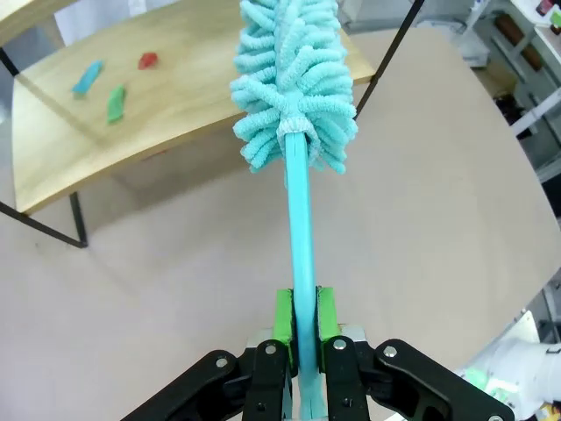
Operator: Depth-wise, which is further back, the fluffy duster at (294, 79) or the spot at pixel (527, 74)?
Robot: The spot at pixel (527, 74)
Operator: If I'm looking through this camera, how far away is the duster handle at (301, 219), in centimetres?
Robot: 13.3 centimetres
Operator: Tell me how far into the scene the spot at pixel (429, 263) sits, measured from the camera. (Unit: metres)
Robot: 0.439 metres
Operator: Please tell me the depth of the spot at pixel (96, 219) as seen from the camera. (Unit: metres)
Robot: 0.393 metres
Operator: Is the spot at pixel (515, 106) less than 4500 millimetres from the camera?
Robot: Yes
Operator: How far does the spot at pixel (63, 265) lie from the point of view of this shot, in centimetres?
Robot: 36.8 centimetres
